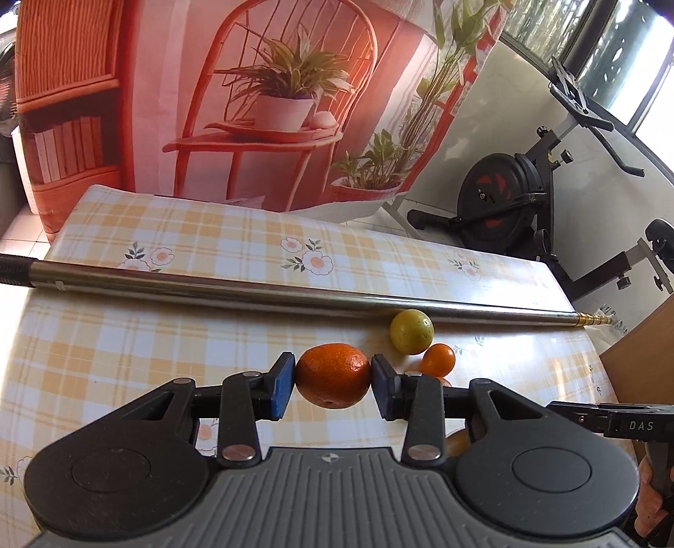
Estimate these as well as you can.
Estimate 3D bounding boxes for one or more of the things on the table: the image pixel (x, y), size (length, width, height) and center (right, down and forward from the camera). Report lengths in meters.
green round fruit: [412, 331], [0.041, 0.037, 0.042], [0.074, 0.064, 0.316] m

